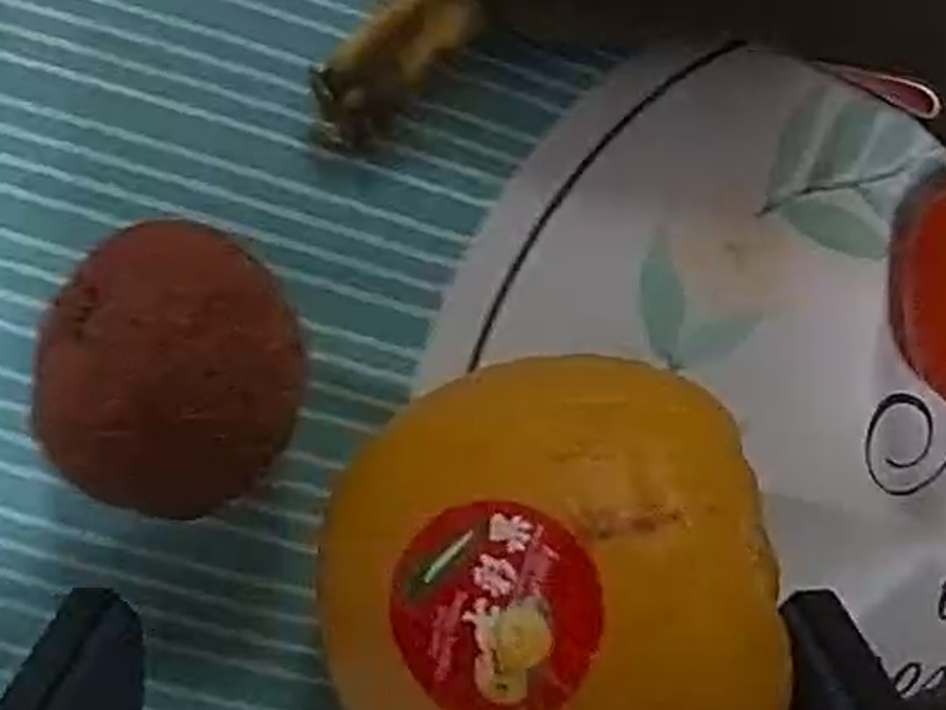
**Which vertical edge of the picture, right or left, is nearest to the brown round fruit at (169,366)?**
Left

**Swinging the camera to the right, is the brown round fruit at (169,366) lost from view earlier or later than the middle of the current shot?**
Earlier

